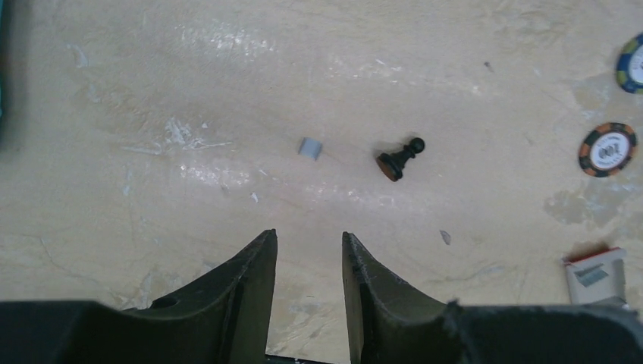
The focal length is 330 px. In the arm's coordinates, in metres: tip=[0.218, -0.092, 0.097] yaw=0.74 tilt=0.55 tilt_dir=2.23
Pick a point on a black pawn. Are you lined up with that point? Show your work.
Black pawn: at (391, 162)
Where the gripper would land: (308, 184)
Offset right in the image ≈ 0.054 m
Offset up in the image ≈ 0.019 m
Image right, in the arm's axes = (cos(yaw), sin(yaw)) = (cos(0.74), sin(0.74)) = (0.738, 0.674)
Image up, in the arm's axes = (-sin(yaw), cos(yaw)) = (-0.674, 0.738)
Move = offset right * image right + offset up * image up = 0.054 * (0.738, 0.674) + 0.019 * (-0.674, 0.738) = (0.027, 0.050) m
Target = tip + move = (0.218, -0.092) + (0.027, 0.050) = (0.245, -0.042) m
Length of the move = sqrt(0.027^2 + 0.050^2) = 0.057 m
Lined up (within 0.02 m)? 0.057 >= 0.02, so no
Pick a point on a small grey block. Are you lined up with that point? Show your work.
Small grey block: at (311, 145)
Where the gripper would land: (308, 184)
Offset right in the image ≈ 0.002 m
Offset up in the image ≈ 0.028 m
Image right, in the arm's axes = (cos(yaw), sin(yaw)) = (cos(0.74), sin(0.74)) = (0.738, 0.674)
Image up, in the arm's axes = (-sin(yaw), cos(yaw)) = (-0.674, 0.738)
Move = offset right * image right + offset up * image up = 0.002 * (0.738, 0.674) + 0.028 * (-0.674, 0.738) = (-0.017, 0.022) m
Target = tip + move = (0.218, -0.092) + (-0.017, 0.022) = (0.201, -0.070) m
Length of the move = sqrt((-0.017)^2 + 0.022^2) = 0.028 m
Lined up (within 0.02 m)? 0.028 >= 0.02, so no
